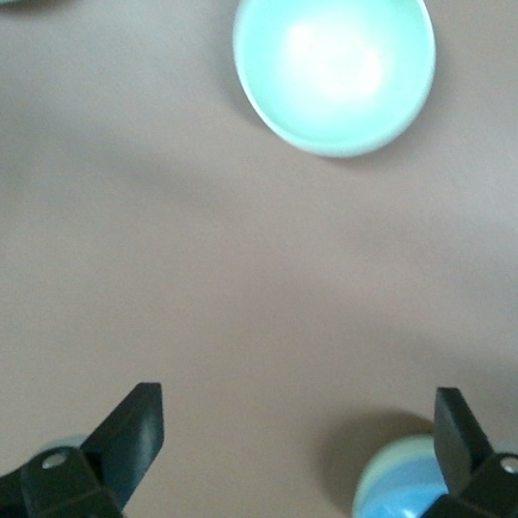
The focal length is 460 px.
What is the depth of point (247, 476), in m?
0.454
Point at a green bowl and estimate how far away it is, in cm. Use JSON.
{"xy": [337, 47], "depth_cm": 35.7}
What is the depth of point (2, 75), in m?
0.370
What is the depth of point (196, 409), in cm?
43.7
